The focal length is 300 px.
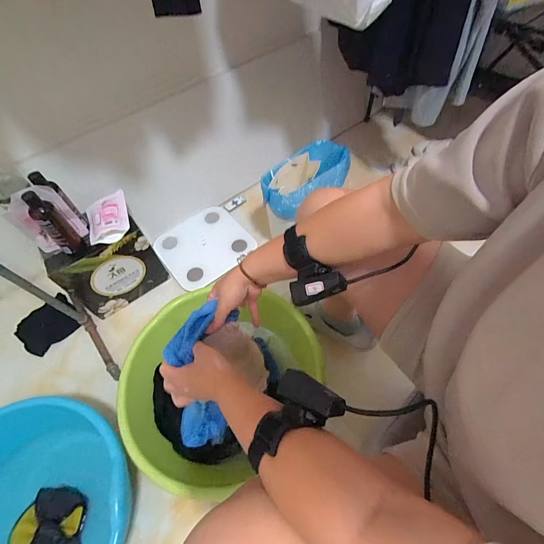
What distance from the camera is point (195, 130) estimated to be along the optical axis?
3.704 feet

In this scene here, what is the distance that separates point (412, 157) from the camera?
124.4cm

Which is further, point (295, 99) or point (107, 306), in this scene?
point (295, 99)

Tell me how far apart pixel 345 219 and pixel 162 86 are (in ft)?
2.770

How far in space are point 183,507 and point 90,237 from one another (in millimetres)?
690

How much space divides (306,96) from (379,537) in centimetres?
139.2

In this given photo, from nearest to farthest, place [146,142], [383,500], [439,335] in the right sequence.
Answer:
[383,500] < [439,335] < [146,142]

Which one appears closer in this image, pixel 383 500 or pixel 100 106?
pixel 383 500

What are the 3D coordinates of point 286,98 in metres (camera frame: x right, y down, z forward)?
(0.057, -0.704, 1.225)

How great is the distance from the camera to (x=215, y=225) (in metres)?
1.111

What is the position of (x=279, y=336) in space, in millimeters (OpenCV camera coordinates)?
(21, 185, 861)

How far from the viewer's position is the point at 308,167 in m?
0.882

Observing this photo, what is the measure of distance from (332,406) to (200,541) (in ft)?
0.533

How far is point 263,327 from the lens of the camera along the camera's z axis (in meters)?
0.853

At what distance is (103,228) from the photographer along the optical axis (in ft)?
2.566

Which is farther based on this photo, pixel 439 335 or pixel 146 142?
pixel 146 142

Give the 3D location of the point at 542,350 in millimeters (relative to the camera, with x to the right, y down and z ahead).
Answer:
(178, 51, 199)

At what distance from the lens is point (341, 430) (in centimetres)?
73.4

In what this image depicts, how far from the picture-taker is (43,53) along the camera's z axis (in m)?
0.697

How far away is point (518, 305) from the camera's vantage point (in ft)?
0.712

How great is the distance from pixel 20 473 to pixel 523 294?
999mm

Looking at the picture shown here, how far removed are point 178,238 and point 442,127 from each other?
112.4 centimetres

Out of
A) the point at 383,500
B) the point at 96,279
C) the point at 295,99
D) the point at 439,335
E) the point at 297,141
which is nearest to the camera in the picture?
the point at 383,500
